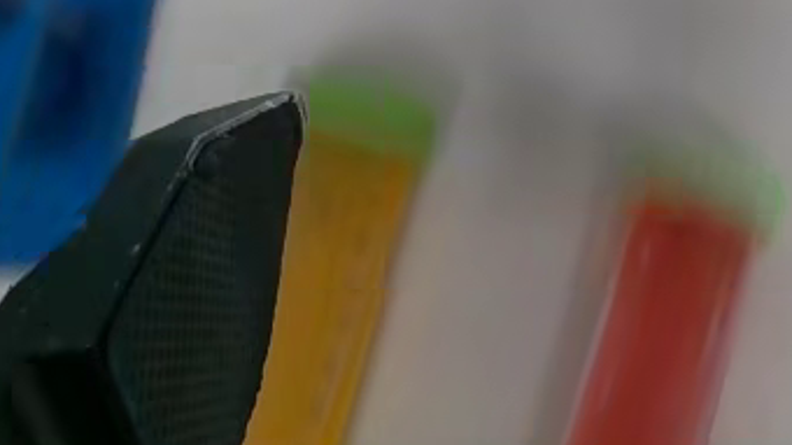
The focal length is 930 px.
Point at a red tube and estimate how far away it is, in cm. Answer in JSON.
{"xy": [655, 376], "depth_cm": 17.7}
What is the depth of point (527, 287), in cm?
19.8
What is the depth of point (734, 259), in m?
0.181
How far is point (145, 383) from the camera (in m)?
0.065
